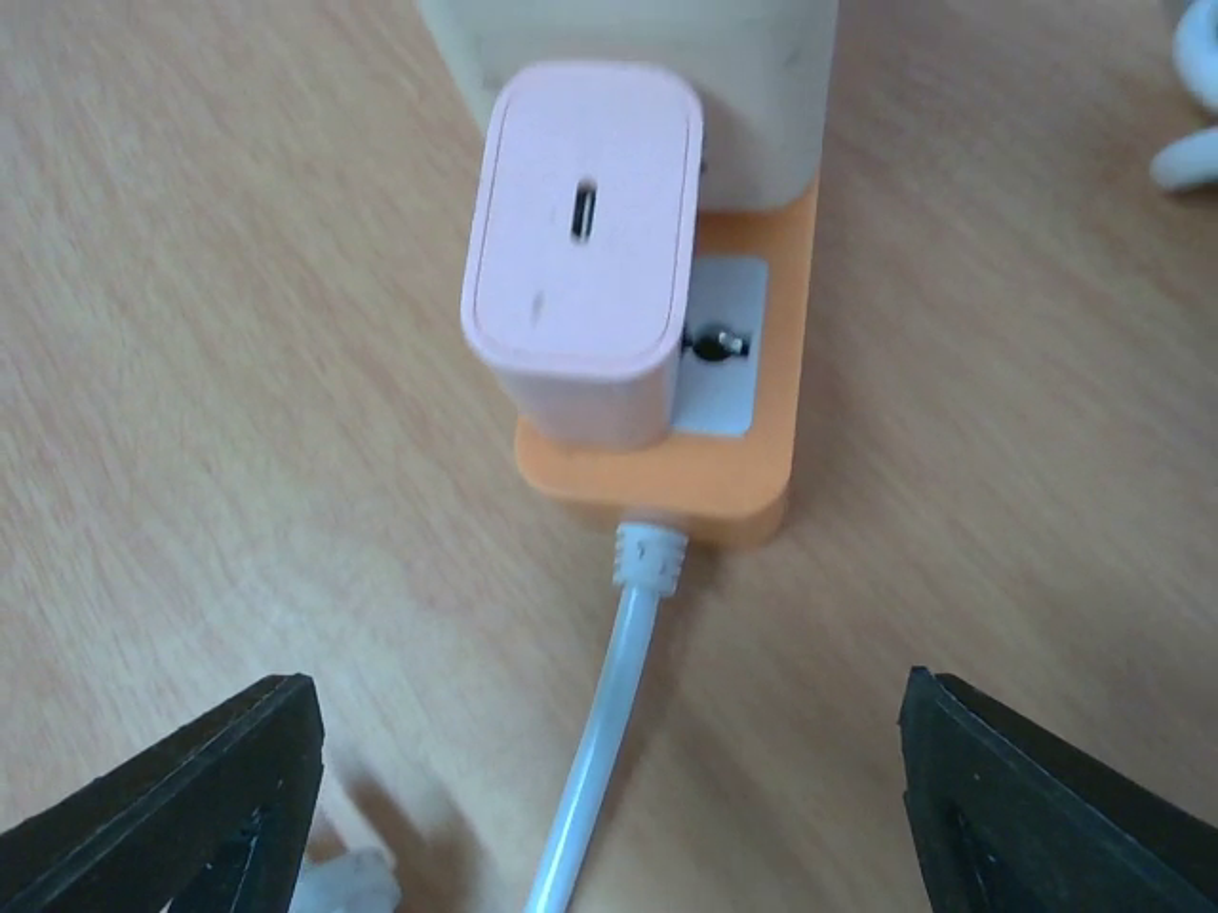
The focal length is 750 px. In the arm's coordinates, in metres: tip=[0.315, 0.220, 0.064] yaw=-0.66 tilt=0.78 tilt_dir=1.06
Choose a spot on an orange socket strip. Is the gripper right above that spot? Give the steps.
Orange socket strip: at (741, 457)
Going straight down, the gripper lands at: (650, 709)
Error right in the picture ≈ 0.019 m
Error up in the picture ≈ 0.039 m
Picture right, in the arm's axes = (cos(yaw), sin(yaw)) = (cos(-0.66), sin(-0.66)) = (0.790, -0.613)
Picture up, in the arm's axes = (-sin(yaw), cos(yaw)) = (0.613, 0.790)
Move = error right × picture right + error up × picture up = 0.019 × (0.790, -0.613) + 0.039 × (0.613, 0.790) = (0.039, 0.019) m
New position = tip + move = (0.315, 0.220) + (0.039, 0.019) = (0.354, 0.239) m
Length of the move = √(0.039² + 0.019²) = 0.043 m
Lined up (within 0.02 m)? 0.043 ≥ 0.02, so no
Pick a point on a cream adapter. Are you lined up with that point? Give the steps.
Cream adapter: at (628, 50)
Going straight down, the gripper lands at: (650, 709)
Error right in the picture ≈ 0.007 m, after correcting for the viewing angle (in raw pixels, the point is left of the landing spot)
Error up in the picture ≈ 0.083 m
Picture right, in the arm's axes = (cos(yaw), sin(yaw)) = (cos(-0.66), sin(-0.66)) = (0.790, -0.613)
Picture up, in the arm's axes = (-sin(yaw), cos(yaw)) = (0.613, 0.790)
Move = error right × picture right + error up × picture up = 0.007 × (0.790, -0.613) + 0.083 × (0.613, 0.790) = (0.056, 0.061) m
New position = tip + move = (0.315, 0.220) + (0.056, 0.061) = (0.371, 0.281) m
Length of the move = √(0.056² + 0.061²) = 0.083 m
Lined up (within 0.02 m)? 0.083 ≥ 0.02, so no
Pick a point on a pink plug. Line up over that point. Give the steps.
Pink plug: at (583, 267)
Going straight down, the gripper lands at: (650, 709)
Error right in the picture ≈ 0.000 m
Error up in the picture ≈ 0.052 m
Picture right, in the arm's axes = (cos(yaw), sin(yaw)) = (cos(-0.66), sin(-0.66)) = (0.790, -0.613)
Picture up, in the arm's axes = (-sin(yaw), cos(yaw)) = (0.613, 0.790)
Move = error right × picture right + error up × picture up = 0.000 × (0.790, -0.613) + 0.052 × (0.613, 0.790) = (0.032, 0.041) m
New position = tip + move = (0.315, 0.220) + (0.032, 0.041) = (0.347, 0.261) m
Length of the move = √(0.032² + 0.041²) = 0.052 m
Already lined up (within 0.02 m)? 0.052 ≥ 0.02, so no
